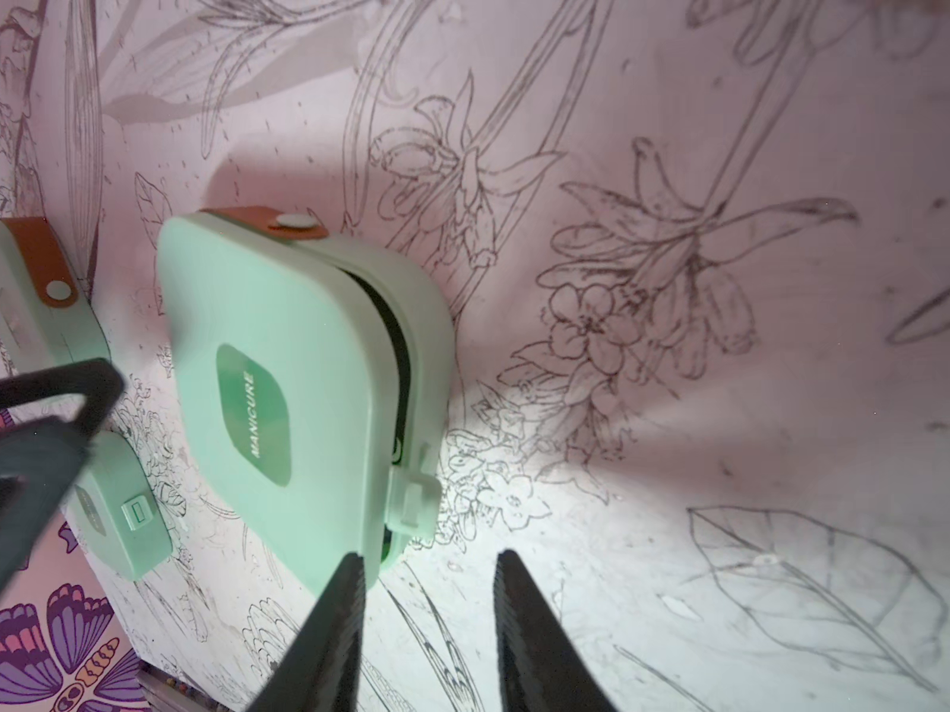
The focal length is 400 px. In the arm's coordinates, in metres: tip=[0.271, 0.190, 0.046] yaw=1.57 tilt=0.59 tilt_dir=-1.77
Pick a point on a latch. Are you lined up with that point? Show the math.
Latch: at (410, 493)
Spot straight below the gripper: (498, 485)
Gap right in the image ≈ -0.014 m
Gap up in the image ≈ 0.009 m
Image right, in the arm's axes = (cos(yaw), sin(yaw)) = (cos(1.57), sin(1.57)) = (0.001, 1.000)
Image up, in the arm's axes = (-sin(yaw), cos(yaw)) = (-1.000, 0.001)
Move = gap right · image right + gap up · image up = -0.014 · (0.001, 1.000) + 0.009 · (-1.000, 0.001) = (-0.009, -0.014) m
New position = tip + move = (0.271, 0.190) + (-0.009, -0.014) = (0.262, 0.176) m
Distance to move = √((-0.009)² + (-0.014)²) = 0.017 m
Lined up (within 0.02 m)? 0.017 < 0.02, so yes
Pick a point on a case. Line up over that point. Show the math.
Case: at (288, 346)
Spot straight below the gripper: (498, 485)
Gap right in the image ≈ -0.049 m
Gap up in the image ≈ 0.043 m
Image right, in the arm's axes = (cos(yaw), sin(yaw)) = (cos(1.57), sin(1.57)) = (0.001, 1.000)
Image up, in the arm's axes = (-sin(yaw), cos(yaw)) = (-1.000, 0.001)
Move = gap right · image right + gap up · image up = -0.049 · (0.001, 1.000) + 0.043 · (-1.000, 0.001) = (-0.043, -0.049) m
New position = tip + move = (0.271, 0.190) + (-0.043, -0.049) = (0.228, 0.141) m
Distance to move = √((-0.043)² + (-0.049)²) = 0.065 m
Lined up before moving (within 0.02 m)? 0.065 ≥ 0.02, so no
